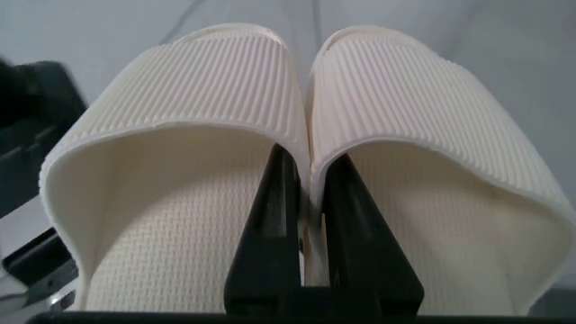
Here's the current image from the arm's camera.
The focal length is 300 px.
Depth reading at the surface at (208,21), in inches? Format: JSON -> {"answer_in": 34.1}
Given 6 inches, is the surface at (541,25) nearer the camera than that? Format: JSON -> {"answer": false}
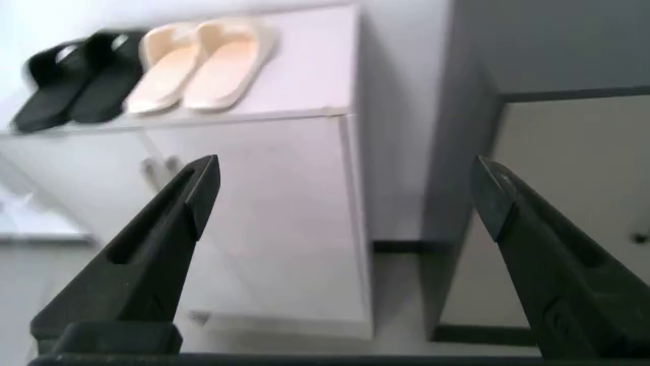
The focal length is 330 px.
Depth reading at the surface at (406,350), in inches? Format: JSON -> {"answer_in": 32.3}
